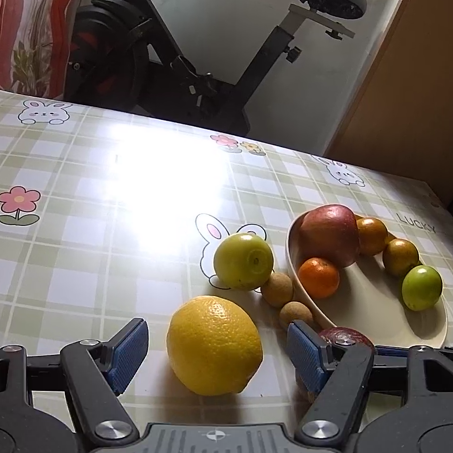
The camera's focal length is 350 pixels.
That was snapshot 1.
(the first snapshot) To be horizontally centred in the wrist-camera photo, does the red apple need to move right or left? left
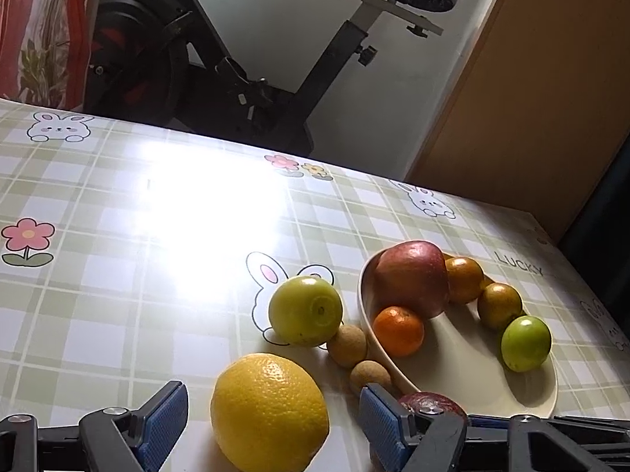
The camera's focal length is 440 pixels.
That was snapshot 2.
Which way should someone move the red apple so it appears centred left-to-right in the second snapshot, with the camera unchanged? left
